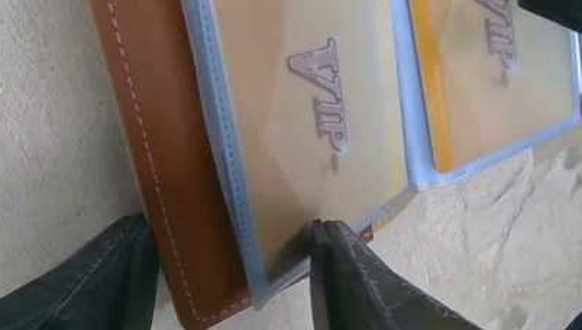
more remote of the point at (20, 214) and the point at (523, 93) - The point at (523, 93)
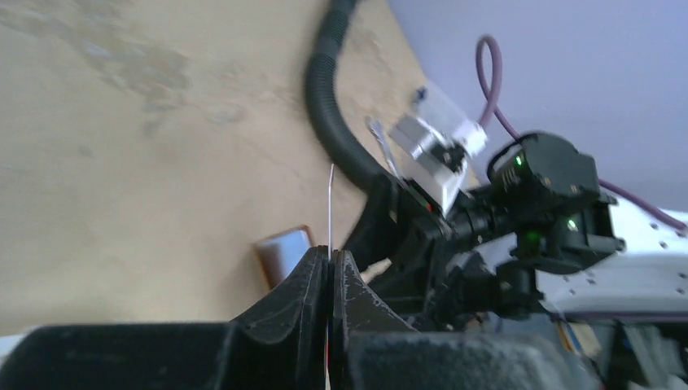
more remote of the point at (306, 37) and the point at (615, 318) - The point at (306, 37)
